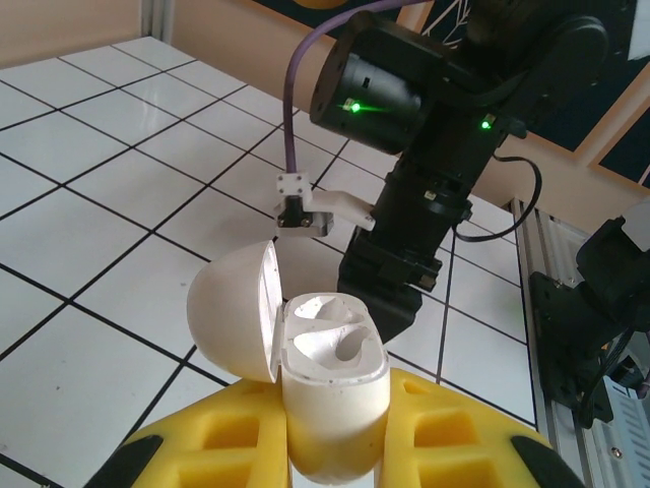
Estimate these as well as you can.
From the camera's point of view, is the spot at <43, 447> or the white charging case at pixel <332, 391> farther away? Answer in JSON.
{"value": "spot at <43, 447>"}
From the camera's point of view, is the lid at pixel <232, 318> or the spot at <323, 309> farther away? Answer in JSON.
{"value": "spot at <323, 309>"}
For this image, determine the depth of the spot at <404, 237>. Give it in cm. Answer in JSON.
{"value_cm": 28.0}
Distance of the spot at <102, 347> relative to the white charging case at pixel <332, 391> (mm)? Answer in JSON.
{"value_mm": 277}
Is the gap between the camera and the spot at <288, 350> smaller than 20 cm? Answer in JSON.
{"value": true}
